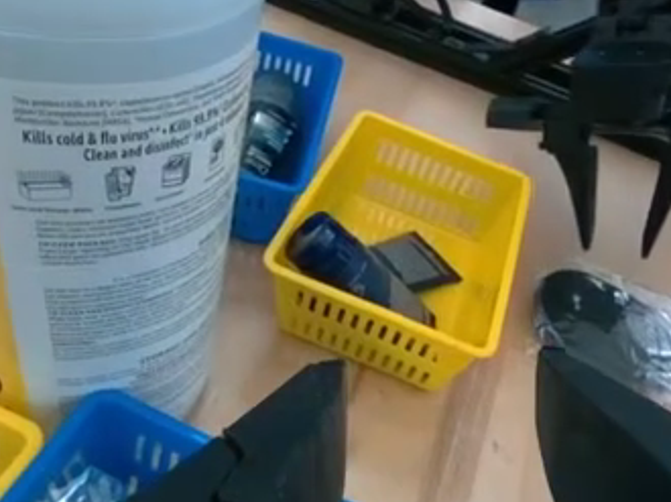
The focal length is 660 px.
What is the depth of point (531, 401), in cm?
35.5
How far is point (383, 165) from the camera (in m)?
0.412
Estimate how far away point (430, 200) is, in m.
0.415
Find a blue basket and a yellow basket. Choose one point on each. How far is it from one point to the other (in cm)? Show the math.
Blue basket: at (118, 435), depth ~ 23.6 cm
Yellow basket: at (399, 181), depth ~ 41.5 cm
Offset in the image plane ~ 15.5 cm
Depth offset = 41.5 - 23.6 = 17.9 cm
Total distance = sqrt(offset in the image plane**2 + depth offset**2) = sqrt(15.5**2 + 17.9**2) = 23.7 cm
